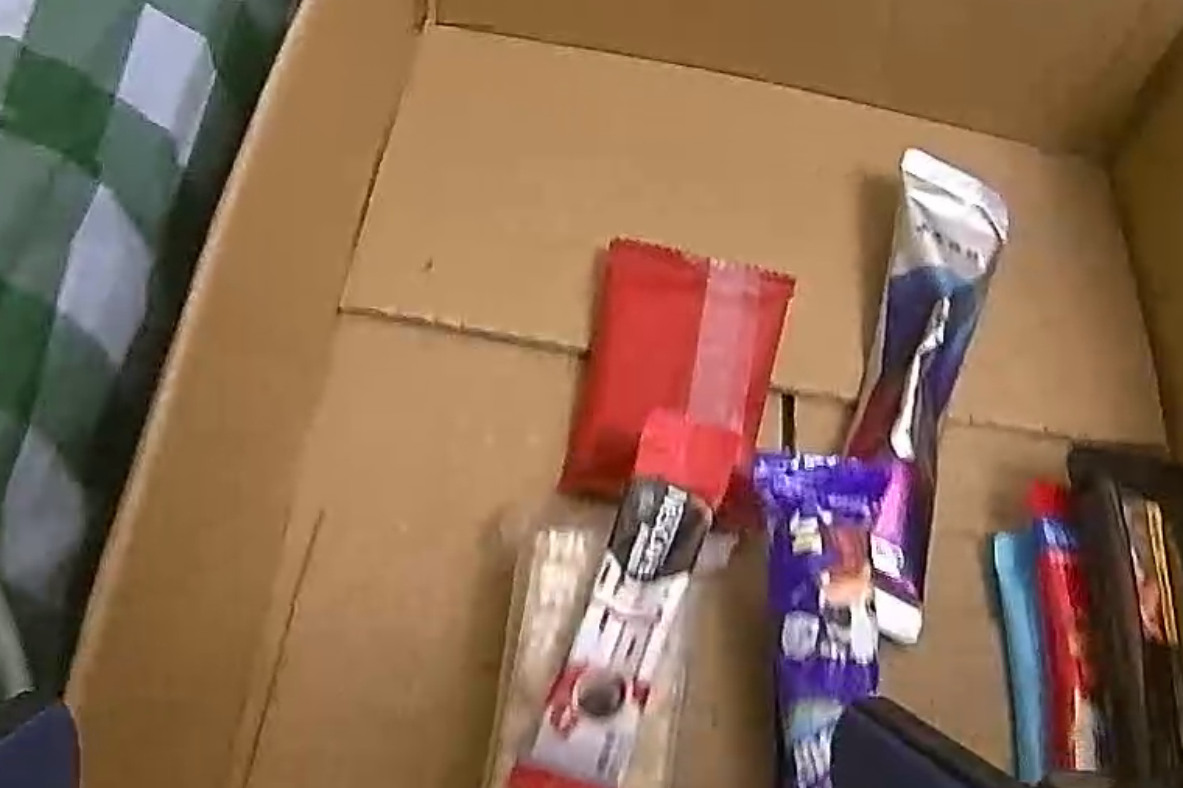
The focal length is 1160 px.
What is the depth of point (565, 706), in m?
0.241
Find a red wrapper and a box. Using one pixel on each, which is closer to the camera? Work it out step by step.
Red wrapper: pixel (688, 330), depth: about 31.8 cm
Box: pixel (575, 21), depth: about 38.4 cm
Compare the depths: 31.8 < 38.4
Closer: red wrapper
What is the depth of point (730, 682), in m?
0.273
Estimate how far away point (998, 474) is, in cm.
31.5
